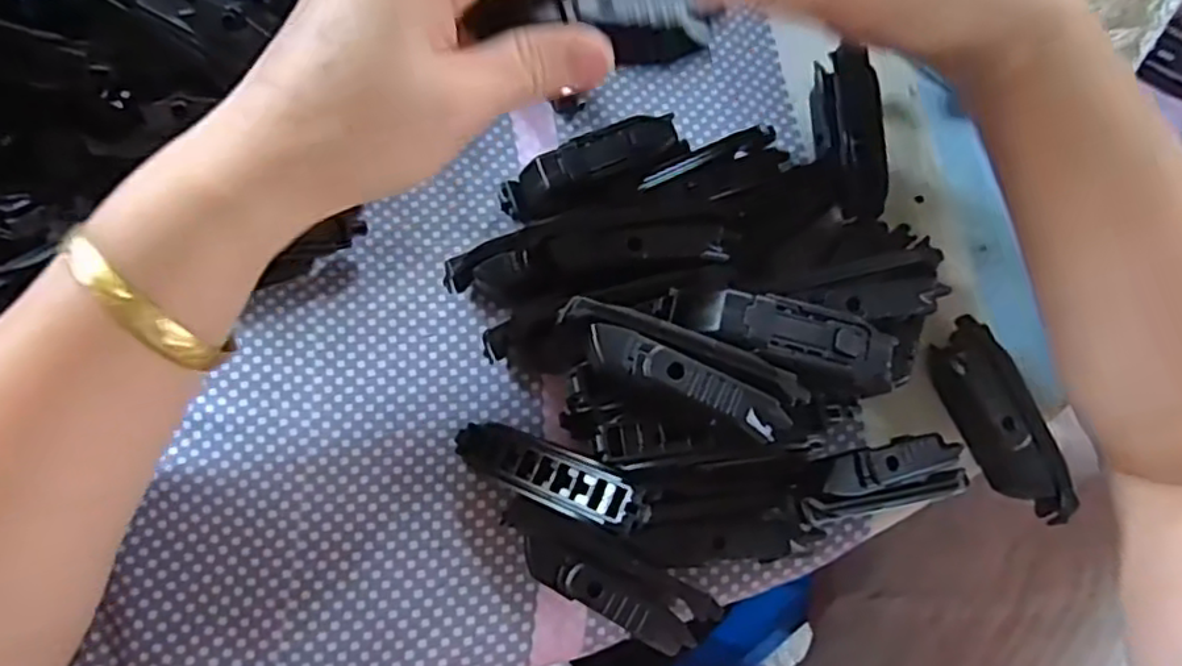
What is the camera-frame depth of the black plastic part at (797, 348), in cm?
24.6
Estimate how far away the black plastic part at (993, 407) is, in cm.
29.6
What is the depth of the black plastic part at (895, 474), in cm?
27.2
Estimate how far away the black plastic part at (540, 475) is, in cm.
26.6
